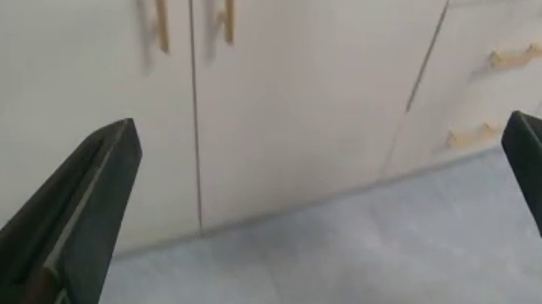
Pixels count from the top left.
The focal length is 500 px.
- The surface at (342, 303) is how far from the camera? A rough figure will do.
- Its depth is about 38 inches.
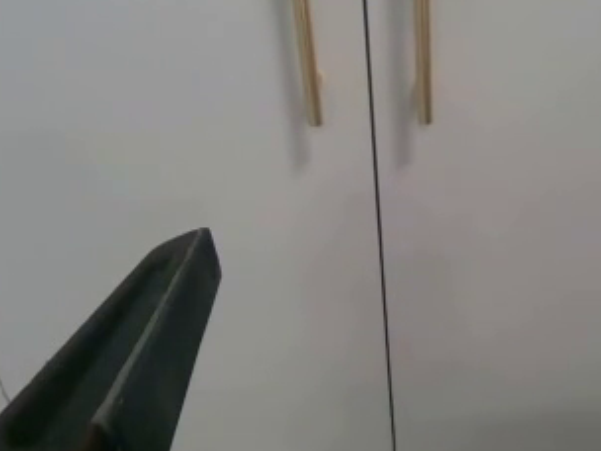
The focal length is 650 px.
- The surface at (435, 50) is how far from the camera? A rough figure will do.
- Its depth is about 17 inches.
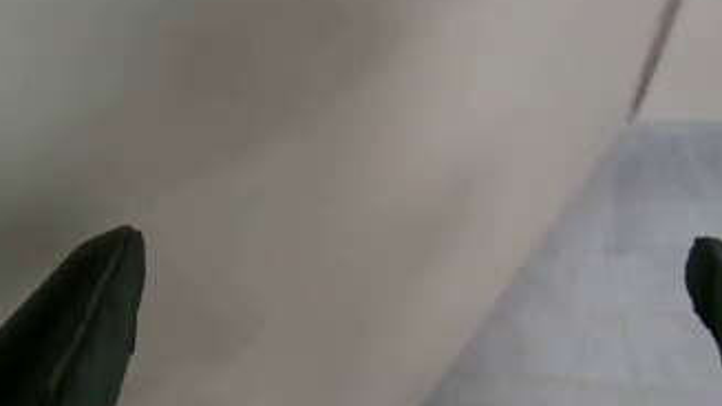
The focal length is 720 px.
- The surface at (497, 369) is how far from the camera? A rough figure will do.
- Its depth is about 27 inches.
